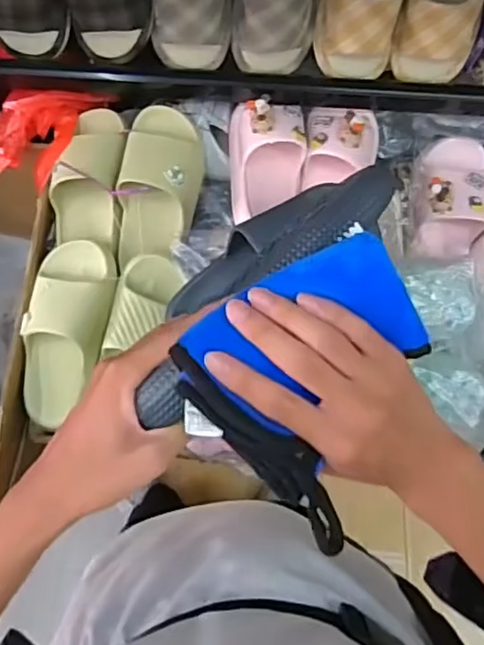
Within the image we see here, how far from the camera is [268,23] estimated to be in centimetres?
66.0

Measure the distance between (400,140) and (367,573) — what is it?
54.2 cm

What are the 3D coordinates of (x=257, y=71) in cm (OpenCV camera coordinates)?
(2.1, -33.1, 75.0)

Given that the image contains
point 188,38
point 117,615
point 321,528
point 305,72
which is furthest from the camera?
point 305,72

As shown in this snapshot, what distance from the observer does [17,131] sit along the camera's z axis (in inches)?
29.14

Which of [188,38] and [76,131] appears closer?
[188,38]

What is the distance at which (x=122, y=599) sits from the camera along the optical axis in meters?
0.516

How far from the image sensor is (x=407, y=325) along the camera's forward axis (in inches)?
15.56

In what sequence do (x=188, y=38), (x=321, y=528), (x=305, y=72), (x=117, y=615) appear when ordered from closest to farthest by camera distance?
(x=321, y=528), (x=117, y=615), (x=188, y=38), (x=305, y=72)

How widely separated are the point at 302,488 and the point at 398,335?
0.108 meters

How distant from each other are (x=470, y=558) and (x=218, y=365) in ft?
0.709

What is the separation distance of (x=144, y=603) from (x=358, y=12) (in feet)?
2.071

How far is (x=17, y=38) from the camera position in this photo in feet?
2.313

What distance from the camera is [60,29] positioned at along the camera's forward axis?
0.692 meters

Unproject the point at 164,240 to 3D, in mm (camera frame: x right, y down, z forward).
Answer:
(-100, -109, 765)

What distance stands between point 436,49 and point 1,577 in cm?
69.6

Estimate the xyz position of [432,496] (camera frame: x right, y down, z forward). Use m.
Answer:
(0.123, 0.108, 0.435)

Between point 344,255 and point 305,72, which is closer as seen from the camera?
point 344,255

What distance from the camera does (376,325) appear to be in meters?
0.384

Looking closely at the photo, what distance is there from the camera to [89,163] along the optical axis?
0.739 meters

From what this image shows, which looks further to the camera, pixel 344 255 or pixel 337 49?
pixel 337 49

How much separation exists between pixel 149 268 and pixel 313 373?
0.419m

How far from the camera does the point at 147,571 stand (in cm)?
52.7
